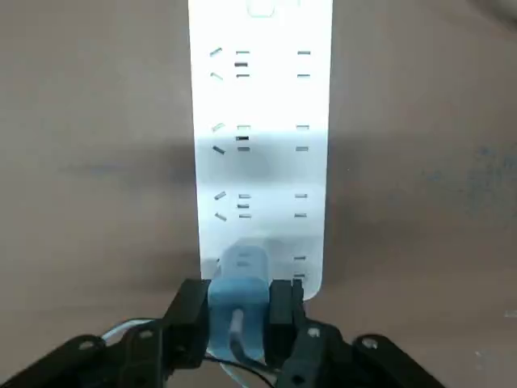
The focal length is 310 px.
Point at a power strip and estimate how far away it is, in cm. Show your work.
Location: (261, 52)
Edges: (195, 149), (326, 149)
Span in the image = 326 - 195 = 131 px
Physical span: about 7.9 cm
Depth = focal length * physical span / span in the image = 310 * 7.9 / 131 = 18.7 cm
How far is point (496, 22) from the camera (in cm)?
19.4
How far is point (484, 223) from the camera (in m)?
0.226
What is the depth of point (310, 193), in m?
0.195
